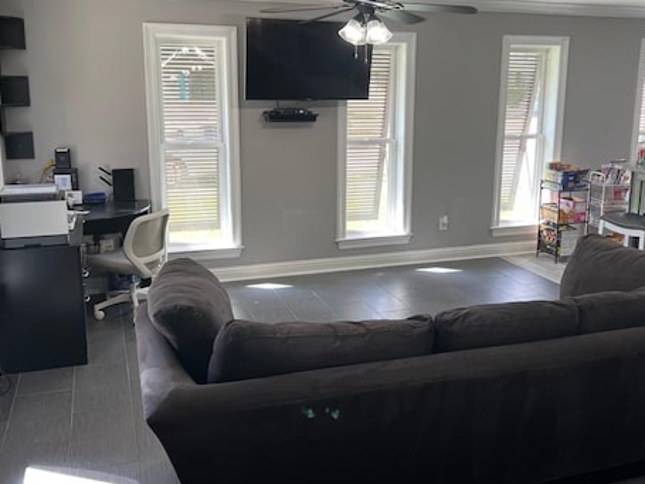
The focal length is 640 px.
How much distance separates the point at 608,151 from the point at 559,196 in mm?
906

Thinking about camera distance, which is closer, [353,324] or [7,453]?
[353,324]

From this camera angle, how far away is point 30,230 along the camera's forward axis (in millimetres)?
3702

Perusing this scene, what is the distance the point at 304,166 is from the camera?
5512 mm

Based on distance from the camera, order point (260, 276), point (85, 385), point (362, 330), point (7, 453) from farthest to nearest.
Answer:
point (260, 276) → point (85, 385) → point (7, 453) → point (362, 330)

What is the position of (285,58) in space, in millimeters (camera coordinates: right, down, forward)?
(-294, -1468, 5104)

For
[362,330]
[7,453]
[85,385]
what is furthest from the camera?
[85,385]

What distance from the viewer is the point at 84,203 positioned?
4.85 metres

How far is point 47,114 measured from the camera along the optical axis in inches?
189

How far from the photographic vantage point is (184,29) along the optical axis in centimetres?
494

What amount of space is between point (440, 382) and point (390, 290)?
314 centimetres

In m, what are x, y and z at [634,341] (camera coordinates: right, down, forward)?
(1.19, 0.38, 2.42)

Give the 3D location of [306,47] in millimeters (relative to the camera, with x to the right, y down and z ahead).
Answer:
(-125, -1577, 5154)

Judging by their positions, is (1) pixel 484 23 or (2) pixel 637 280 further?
(1) pixel 484 23

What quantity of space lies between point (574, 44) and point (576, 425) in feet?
15.4

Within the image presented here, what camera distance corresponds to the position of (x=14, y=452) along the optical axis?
3.01 m

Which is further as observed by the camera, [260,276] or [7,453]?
[260,276]

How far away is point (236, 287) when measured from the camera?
5341 mm

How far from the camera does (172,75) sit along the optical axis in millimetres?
5082

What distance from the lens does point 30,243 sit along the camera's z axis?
3.69 m

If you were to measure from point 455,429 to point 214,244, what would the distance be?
3561 mm

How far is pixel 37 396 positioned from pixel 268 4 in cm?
333

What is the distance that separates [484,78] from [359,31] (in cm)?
264
